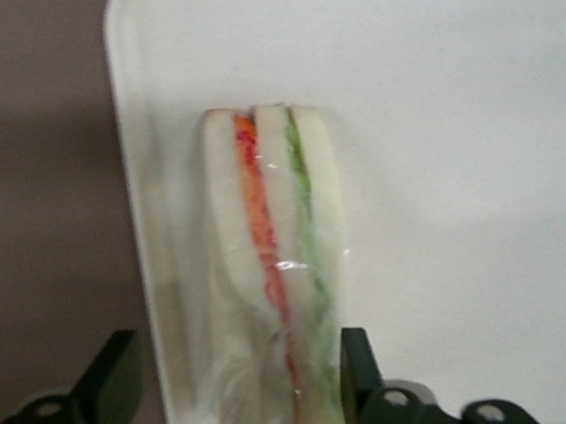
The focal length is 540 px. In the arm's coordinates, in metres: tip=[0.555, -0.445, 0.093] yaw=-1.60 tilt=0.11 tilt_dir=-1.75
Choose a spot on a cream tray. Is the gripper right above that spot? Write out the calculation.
Cream tray: at (534, 106)
Spot straight below the gripper: (275, 337)
Offset right in the image ~ 0.124 m
Offset up in the image ~ 0.064 m
Image right, in the arm's axes = (cos(yaw), sin(yaw)) = (cos(-1.60), sin(-1.60)) = (-0.029, -1.000)
Image up, in the arm's axes = (-sin(yaw), cos(yaw)) = (1.000, -0.029)
Move = offset right * image right + offset up * image up = 0.124 * (-0.029, -1.000) + 0.064 * (1.000, -0.029) = (0.060, -0.126) m
New position = tip + move = (0.555, -0.445) + (0.060, -0.126) = (0.615, -0.571) m
Length of the move = sqrt(0.060**2 + (-0.126)**2) = 0.140 m
Lined up (within 0.02 m)? 0.140 >= 0.02, so no
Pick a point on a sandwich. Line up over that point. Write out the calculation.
Sandwich: at (271, 246)
Spot straight below the gripper: (275, 337)
Offset right in the image ~ 0.000 m
Offset up in the image ~ 0.021 m
Image right, in the arm's axes = (cos(yaw), sin(yaw)) = (cos(-1.60), sin(-1.60)) = (-0.029, -1.000)
Image up, in the arm's axes = (-sin(yaw), cos(yaw)) = (1.000, -0.029)
Move = offset right * image right + offset up * image up = 0.000 * (-0.029, -1.000) + 0.021 * (1.000, -0.029) = (0.021, -0.001) m
New position = tip + move = (0.555, -0.445) + (0.021, -0.001) = (0.576, -0.446) m
Length of the move = sqrt(0.021**2 + (-0.001)**2) = 0.021 m
Lined up before the move (within 0.02 m)? 0.021 >= 0.02, so no
